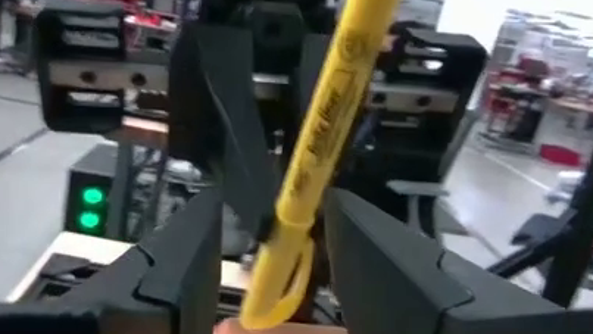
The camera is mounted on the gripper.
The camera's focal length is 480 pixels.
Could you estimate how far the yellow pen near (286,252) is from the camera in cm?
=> 13.9
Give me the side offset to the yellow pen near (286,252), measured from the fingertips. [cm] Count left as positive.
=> -0.4
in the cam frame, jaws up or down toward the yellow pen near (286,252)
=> down
